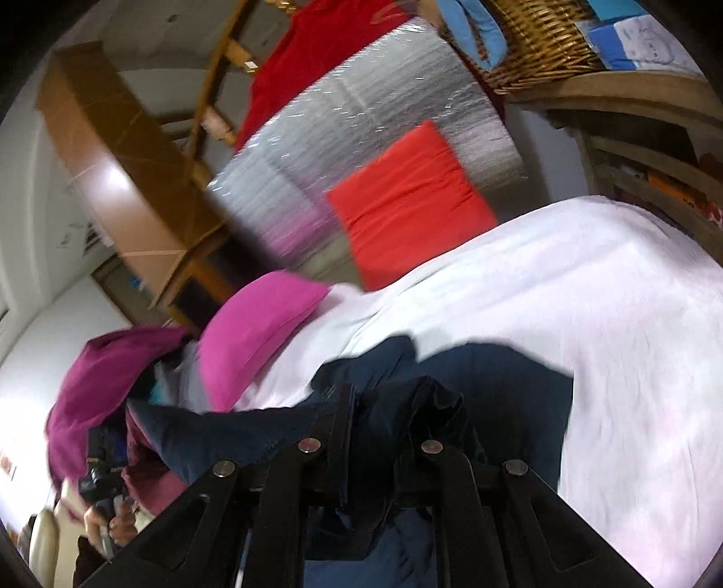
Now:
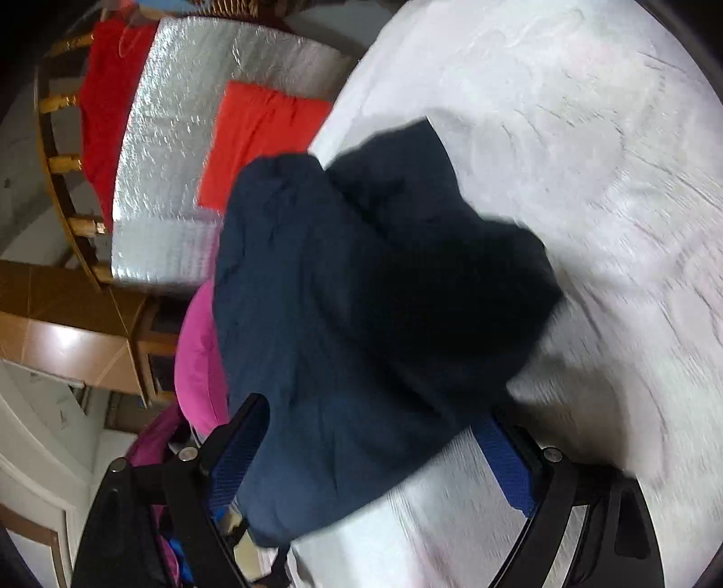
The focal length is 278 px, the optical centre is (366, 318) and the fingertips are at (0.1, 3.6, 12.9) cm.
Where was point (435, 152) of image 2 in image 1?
[552, 410]
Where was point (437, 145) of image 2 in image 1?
[561, 412]
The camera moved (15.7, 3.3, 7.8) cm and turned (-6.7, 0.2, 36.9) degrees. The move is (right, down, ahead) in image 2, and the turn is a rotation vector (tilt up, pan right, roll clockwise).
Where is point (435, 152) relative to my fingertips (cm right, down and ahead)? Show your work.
In image 1: (552, 410)
Lens distortion: too large to triangulate
Depth ≈ 14.7 cm
Right of the camera ≈ 4.3 cm
Down from the camera ≈ -10.3 cm
Offset = (right, down, depth) - fingertips = (4.3, -10.3, 14.7) - (0.1, 3.6, 12.9) = (4.2, -13.9, 1.8) cm
Between the fingers? no
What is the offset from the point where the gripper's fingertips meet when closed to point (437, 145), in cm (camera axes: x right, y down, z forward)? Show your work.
In image 1: (561, 412)
Lens distortion: too large to triangulate
Depth ≈ 14.8 cm
Right of the camera ≈ 4.5 cm
Down from the camera ≈ -11.0 cm
Offset = (right, down, depth) - fingertips = (4.5, -11.0, 14.8) - (0.1, 3.6, 12.9) = (4.4, -14.6, 1.9) cm
Between the fingers? no
